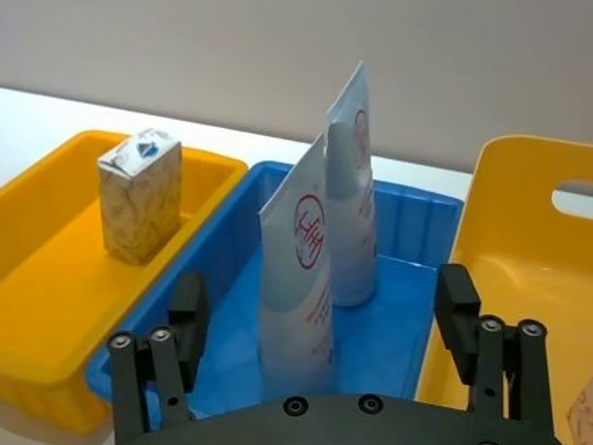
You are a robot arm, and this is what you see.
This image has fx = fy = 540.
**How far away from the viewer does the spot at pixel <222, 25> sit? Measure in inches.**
22 inches

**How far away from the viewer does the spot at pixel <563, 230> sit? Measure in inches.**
16 inches

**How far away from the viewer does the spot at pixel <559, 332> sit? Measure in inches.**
15 inches

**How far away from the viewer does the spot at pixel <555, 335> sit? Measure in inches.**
15 inches

